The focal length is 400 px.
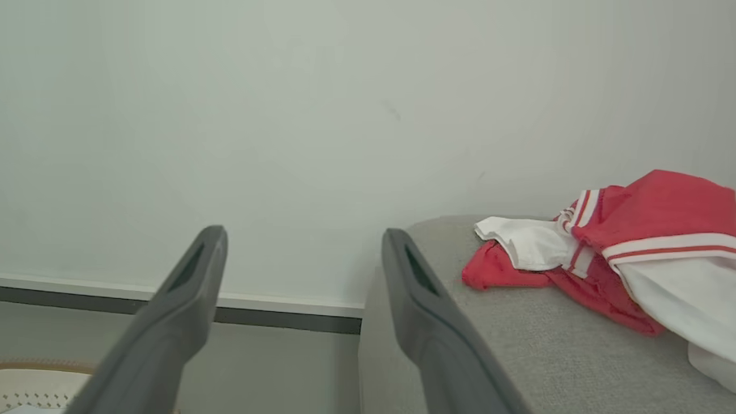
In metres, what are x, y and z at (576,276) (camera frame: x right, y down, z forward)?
(0.171, 0.058, 0.350)

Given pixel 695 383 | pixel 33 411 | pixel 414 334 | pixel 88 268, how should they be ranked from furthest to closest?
pixel 88 268 > pixel 33 411 > pixel 695 383 > pixel 414 334

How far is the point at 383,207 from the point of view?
651 mm

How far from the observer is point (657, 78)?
0.586 metres

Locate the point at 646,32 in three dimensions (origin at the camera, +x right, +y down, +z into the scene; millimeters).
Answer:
(363, -228, 559)

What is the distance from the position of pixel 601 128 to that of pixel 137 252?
778 mm

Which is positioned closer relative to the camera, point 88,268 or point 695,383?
point 695,383

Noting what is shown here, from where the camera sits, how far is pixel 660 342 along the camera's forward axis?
0.308 metres

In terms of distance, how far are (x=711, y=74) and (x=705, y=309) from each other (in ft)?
1.541

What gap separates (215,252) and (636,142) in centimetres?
69.6

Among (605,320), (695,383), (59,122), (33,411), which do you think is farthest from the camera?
(59,122)

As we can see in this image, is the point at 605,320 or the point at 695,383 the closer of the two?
the point at 695,383

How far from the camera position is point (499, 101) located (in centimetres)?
58.8

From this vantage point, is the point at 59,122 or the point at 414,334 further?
the point at 59,122

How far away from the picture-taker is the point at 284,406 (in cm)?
60.4

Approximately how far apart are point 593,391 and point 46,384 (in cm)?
58.3

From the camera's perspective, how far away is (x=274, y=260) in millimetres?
684

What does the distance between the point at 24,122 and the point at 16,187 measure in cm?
12.5

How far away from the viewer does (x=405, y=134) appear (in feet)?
1.970

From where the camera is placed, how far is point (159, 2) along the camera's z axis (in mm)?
492

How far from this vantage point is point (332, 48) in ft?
1.766

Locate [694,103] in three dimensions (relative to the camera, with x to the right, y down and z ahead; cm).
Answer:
(45.7, -14.6, 60.6)

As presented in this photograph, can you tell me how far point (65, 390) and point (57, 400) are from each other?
0.077ft
